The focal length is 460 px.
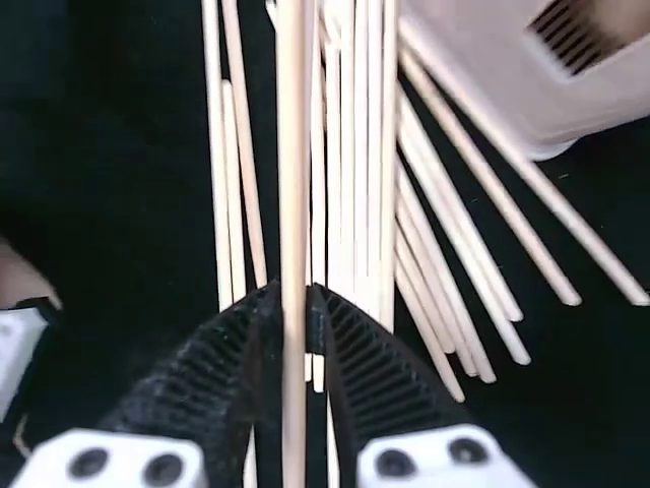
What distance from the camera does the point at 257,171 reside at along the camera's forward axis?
0.203 metres

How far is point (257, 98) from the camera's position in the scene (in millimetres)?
202

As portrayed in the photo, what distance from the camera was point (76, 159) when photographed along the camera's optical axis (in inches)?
7.98

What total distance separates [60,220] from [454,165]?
0.573ft

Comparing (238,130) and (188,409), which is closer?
(188,409)

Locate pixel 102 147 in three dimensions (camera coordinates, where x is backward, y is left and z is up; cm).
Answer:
(-20.3, 9.5, 3.9)

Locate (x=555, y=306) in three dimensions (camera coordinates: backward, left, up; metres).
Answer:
(-0.205, -0.104, -0.031)

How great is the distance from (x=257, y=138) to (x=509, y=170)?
0.112 m

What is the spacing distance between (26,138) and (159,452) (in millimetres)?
182

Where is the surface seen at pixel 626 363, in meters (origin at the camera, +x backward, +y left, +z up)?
(-0.205, -0.137, -0.056)

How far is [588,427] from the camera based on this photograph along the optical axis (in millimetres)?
205

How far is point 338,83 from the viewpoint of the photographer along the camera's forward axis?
0.202 meters

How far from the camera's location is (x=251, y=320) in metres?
0.116

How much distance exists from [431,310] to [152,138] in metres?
0.144

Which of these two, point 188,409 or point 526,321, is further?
point 526,321

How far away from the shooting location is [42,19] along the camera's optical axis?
0.202 meters

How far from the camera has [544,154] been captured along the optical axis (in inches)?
7.97

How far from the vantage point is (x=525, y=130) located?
0.195m

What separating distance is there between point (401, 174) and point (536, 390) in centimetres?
11.3

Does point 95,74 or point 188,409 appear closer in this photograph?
point 188,409

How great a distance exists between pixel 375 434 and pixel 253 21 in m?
0.180
